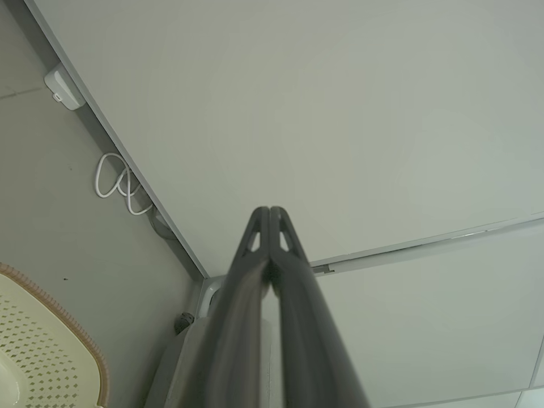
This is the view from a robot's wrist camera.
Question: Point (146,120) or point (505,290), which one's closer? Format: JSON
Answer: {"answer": "point (146,120)"}

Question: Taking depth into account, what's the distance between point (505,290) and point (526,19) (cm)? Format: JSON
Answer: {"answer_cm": 86.2}

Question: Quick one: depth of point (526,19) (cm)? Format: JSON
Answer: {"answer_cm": 51.6}

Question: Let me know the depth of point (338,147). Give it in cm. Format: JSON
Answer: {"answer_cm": 69.9}

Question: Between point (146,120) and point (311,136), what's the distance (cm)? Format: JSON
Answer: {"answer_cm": 41.3}

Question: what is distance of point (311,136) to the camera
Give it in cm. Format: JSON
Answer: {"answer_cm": 68.5}

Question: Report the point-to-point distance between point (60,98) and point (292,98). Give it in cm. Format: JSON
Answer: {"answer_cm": 55.7}

